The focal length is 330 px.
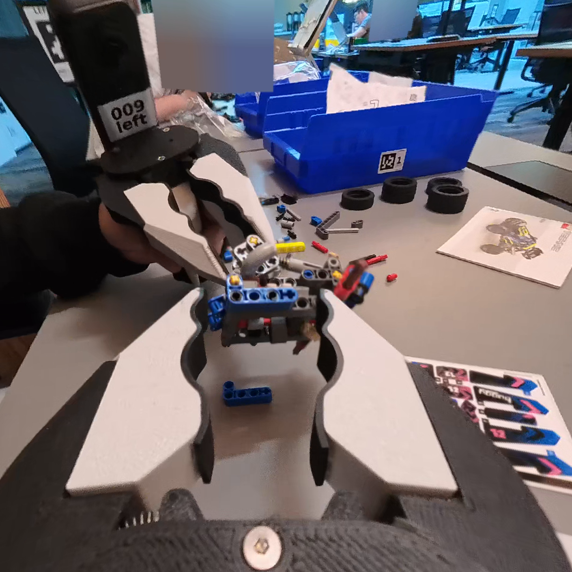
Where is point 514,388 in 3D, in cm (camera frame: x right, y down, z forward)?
(14.4, 6.7, 21.4)

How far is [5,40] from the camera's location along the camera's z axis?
106.7cm

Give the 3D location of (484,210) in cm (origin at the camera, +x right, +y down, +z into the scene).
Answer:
(23.4, -8.6, 42.2)

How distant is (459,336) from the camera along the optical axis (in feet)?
0.84

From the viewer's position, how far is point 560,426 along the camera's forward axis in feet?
0.63

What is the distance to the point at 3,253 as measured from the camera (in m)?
0.26

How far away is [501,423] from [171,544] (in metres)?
0.21

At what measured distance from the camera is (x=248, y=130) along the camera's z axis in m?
0.91

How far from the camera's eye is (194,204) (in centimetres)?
24.5

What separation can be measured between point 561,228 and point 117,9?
43.4 centimetres

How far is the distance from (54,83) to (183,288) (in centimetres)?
143.3

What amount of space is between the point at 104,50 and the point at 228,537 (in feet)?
0.82

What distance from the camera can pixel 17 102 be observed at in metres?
1.02

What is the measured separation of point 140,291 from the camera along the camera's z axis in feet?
1.03

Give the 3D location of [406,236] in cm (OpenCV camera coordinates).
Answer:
(13.4, -5.3, 39.1)

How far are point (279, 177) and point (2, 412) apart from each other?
1.642 ft

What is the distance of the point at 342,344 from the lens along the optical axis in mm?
98
